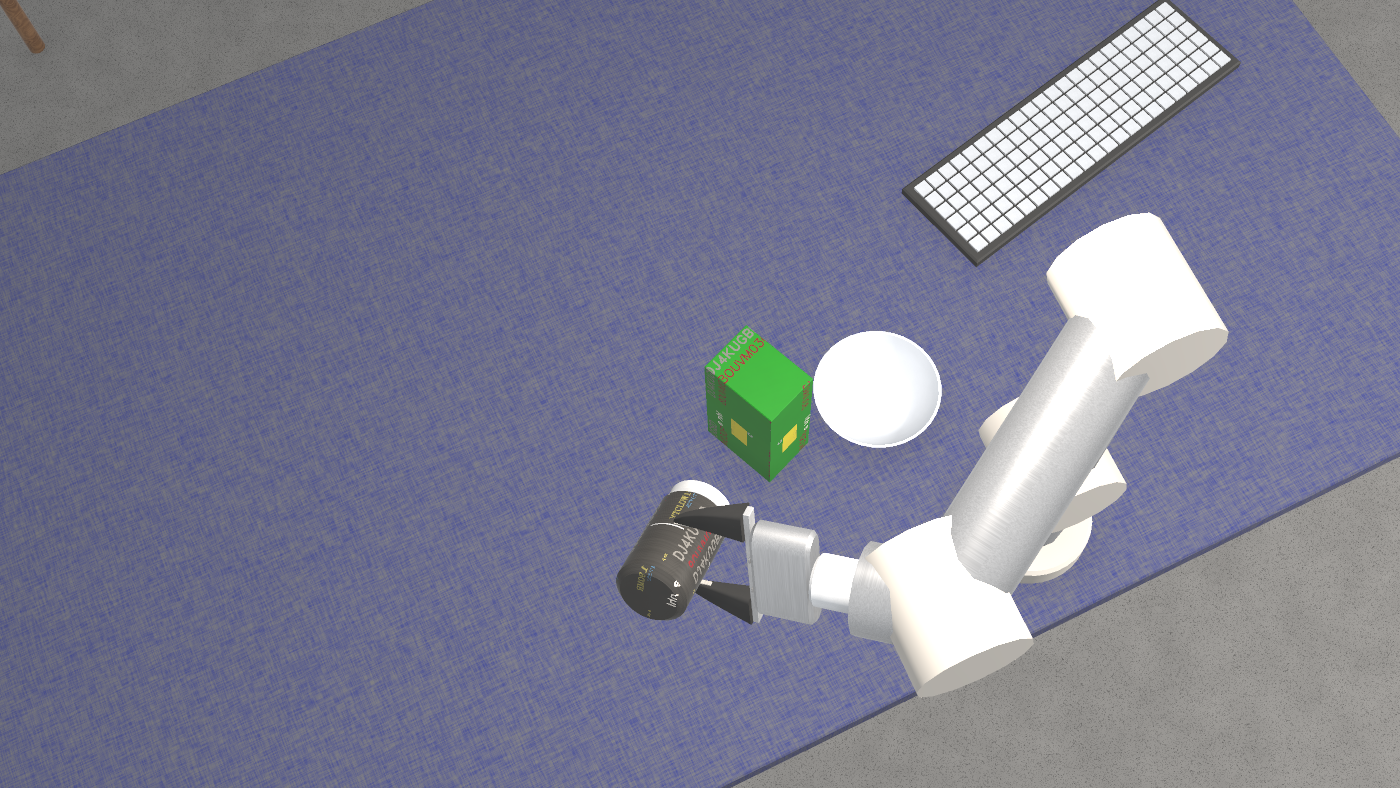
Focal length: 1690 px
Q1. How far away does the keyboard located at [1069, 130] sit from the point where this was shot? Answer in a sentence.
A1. The camera is 2.02 meters from the keyboard located at [1069, 130].

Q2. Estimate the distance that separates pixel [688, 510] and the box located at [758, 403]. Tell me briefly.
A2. ~0.29 meters

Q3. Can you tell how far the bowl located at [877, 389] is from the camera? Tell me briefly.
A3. Somewhere near 1.91 meters.

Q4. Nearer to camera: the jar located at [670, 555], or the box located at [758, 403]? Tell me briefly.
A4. Should be the jar.

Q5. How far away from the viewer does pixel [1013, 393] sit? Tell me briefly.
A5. Close to 1.91 meters.

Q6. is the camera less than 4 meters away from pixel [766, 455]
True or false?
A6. true

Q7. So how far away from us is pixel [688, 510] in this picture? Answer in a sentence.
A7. It's roughly 1.46 meters from the lens.

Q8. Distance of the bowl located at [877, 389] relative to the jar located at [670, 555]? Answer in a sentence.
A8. I get 0.56 meters.

